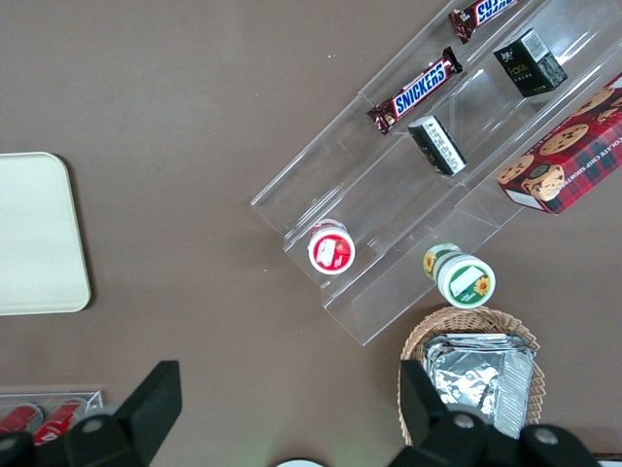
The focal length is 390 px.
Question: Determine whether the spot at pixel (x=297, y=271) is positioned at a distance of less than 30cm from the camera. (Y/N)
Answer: N

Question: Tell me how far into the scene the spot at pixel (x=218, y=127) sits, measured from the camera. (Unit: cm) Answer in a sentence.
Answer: From the viewpoint of this photo, the spot at pixel (x=218, y=127) is 57.4cm away.

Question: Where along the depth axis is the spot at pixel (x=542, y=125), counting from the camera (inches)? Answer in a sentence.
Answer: From the lens, the spot at pixel (x=542, y=125) is about 18.4in away.

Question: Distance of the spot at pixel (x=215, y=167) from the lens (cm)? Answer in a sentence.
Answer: Along the camera's viewing axis, the spot at pixel (x=215, y=167) is 58.8cm out.

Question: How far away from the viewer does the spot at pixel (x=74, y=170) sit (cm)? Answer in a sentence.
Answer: The range from the camera to the spot at pixel (x=74, y=170) is 58.6cm.

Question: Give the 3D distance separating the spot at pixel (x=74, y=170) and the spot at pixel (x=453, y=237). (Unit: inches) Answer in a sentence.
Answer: Measured in 3D, the distance from the spot at pixel (x=74, y=170) to the spot at pixel (x=453, y=237) is 22.0in.

